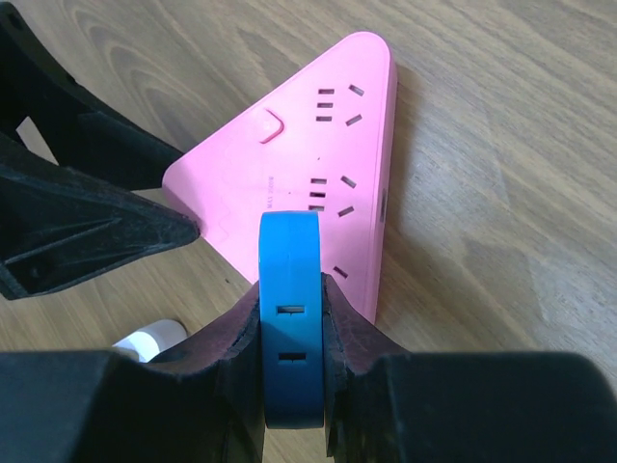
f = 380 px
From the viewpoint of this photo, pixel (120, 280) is 298 mm away.
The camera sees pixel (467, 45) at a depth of 179 mm.
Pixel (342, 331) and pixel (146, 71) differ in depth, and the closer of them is pixel (342, 331).
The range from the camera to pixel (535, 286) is 168 mm.
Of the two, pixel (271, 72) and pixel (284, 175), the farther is pixel (271, 72).
